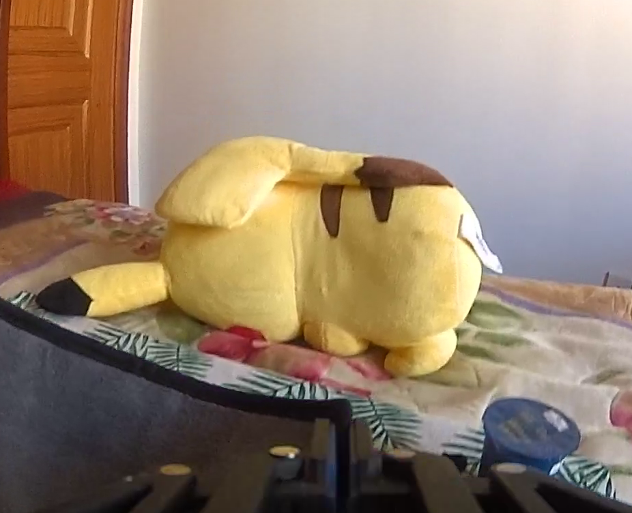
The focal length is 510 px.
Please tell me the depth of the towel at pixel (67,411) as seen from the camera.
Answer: Looks like 18.3 centimeters.
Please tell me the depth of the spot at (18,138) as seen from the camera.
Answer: Looks like 137.3 centimeters.
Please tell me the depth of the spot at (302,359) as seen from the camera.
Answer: Looks like 51.2 centimeters.
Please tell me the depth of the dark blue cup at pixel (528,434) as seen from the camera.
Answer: Looks like 28.4 centimeters.
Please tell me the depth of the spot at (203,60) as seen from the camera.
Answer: Looks like 167.7 centimeters.
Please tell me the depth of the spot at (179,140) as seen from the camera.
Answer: Looks like 181.0 centimeters.
